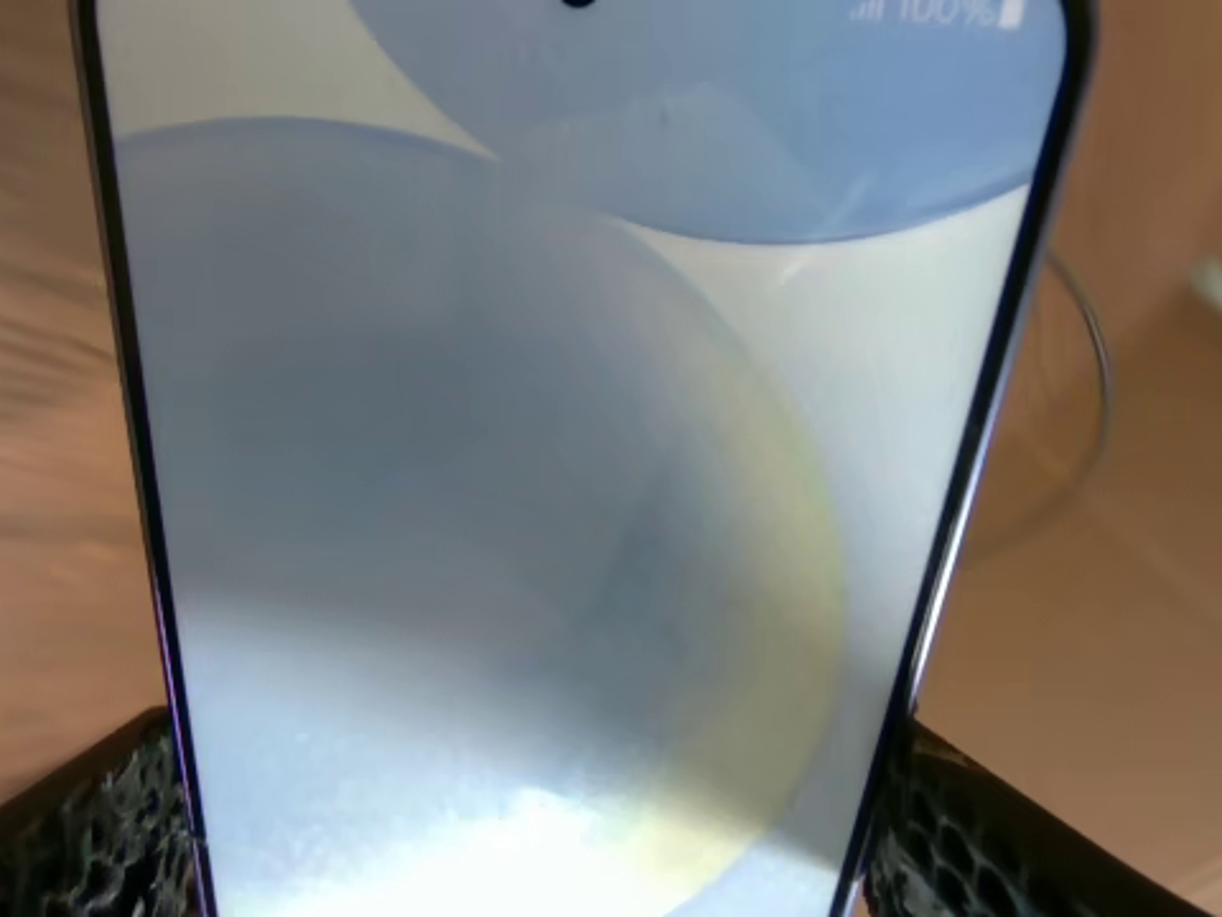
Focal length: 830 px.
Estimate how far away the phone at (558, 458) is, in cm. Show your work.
Real size: about 7.7 cm
Edge pixels: (136, 458), (981, 458)
Size in the image = 981 - 136 = 845 px
Depth = focal length * real size / size in the image = 830 * 7.7 / 845 = 7.6 cm
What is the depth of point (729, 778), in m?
0.088
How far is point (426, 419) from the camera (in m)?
0.076
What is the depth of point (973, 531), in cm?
90.6
